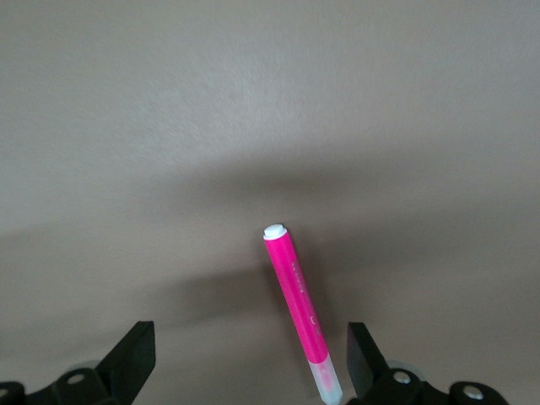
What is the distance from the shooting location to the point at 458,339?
0.234 m

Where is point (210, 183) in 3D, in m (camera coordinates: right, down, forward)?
(-0.039, -0.014, 0.204)

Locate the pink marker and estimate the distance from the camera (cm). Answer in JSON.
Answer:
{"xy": [297, 308], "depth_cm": 21.6}

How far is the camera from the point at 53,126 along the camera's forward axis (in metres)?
0.193

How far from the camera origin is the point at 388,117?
19.8cm

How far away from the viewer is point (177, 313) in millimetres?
222

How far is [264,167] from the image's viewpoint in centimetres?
20.3

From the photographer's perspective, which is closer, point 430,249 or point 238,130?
point 238,130

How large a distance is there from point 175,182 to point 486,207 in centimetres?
20.1

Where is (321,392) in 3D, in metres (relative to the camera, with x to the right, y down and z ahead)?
(0.035, 0.136, 0.237)

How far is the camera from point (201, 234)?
211 millimetres

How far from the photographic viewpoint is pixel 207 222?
0.209 metres

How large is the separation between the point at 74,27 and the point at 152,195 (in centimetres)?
10.3

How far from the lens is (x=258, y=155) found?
0.201 m

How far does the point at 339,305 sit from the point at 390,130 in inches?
4.77

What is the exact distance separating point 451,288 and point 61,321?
0.884 ft
